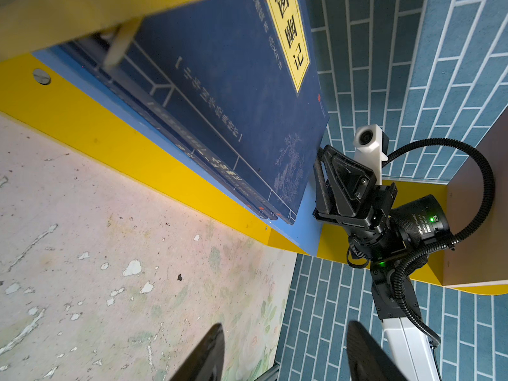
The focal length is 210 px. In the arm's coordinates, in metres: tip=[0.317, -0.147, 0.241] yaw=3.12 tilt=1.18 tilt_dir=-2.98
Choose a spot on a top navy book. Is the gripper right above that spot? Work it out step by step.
Top navy book: at (220, 59)
Going straight down, the gripper lands at: (26, 242)
Offset right in the picture ≈ 0.026 m
Offset up in the picture ≈ 0.109 m
Picture right, in the arm's axes = (cos(yaw), sin(yaw)) = (cos(3.12), sin(3.12)) = (-1.000, 0.022)
Picture up, in the arm's axes = (-sin(yaw), cos(yaw)) = (-0.022, -1.000)
Move = offset right × picture right + offset up × picture up = 0.026 × (-1.000, 0.022) + 0.109 × (-0.022, -1.000) = (-0.028, -0.108) m
New position = tip + move = (0.317, -0.147) + (-0.028, -0.108) = (0.289, -0.255) m
Distance to move = √((-0.028)² + (-0.108)²) = 0.112 m
Lined up (within 0.02 m)? 0.112 ≥ 0.02, so no
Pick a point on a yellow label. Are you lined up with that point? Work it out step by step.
Yellow label: at (286, 15)
Going straight down, the gripper lands at: (26, 242)
Offset right in the picture ≈ 0.084 m
Offset up in the picture ≈ 0.146 m
Picture right, in the arm's axes = (cos(yaw), sin(yaw)) = (cos(3.12), sin(3.12)) = (-1.000, 0.022)
Picture up, in the arm's axes = (-sin(yaw), cos(yaw)) = (-0.022, -1.000)
Move = offset right × picture right + offset up × picture up = 0.084 × (-1.000, 0.022) + 0.146 × (-0.022, -1.000) = (-0.087, -0.144) m
New position = tip + move = (0.317, -0.147) + (-0.087, -0.144) = (0.230, -0.291) m
Distance to move = √((-0.087)² + (-0.144)²) = 0.168 m
Lined up (within 0.02 m)? 0.168 ≥ 0.02, so no
